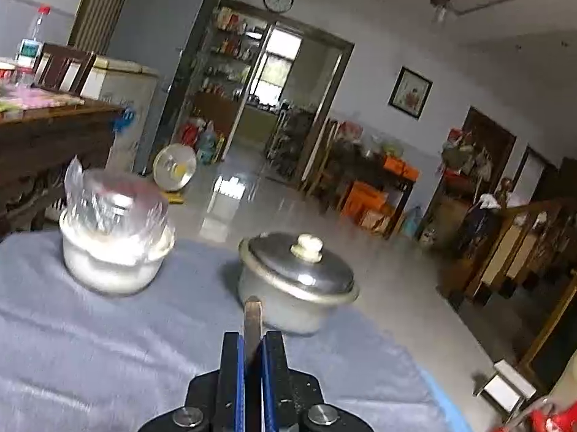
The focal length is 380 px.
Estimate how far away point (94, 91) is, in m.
1.545
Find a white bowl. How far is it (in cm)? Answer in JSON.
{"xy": [98, 274], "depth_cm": 51.3}
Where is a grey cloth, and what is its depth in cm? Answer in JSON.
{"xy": [23, 360], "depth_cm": 36.3}
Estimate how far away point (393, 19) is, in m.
3.931
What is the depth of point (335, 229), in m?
3.714
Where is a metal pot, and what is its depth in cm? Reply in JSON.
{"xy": [295, 277], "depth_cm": 58.3}
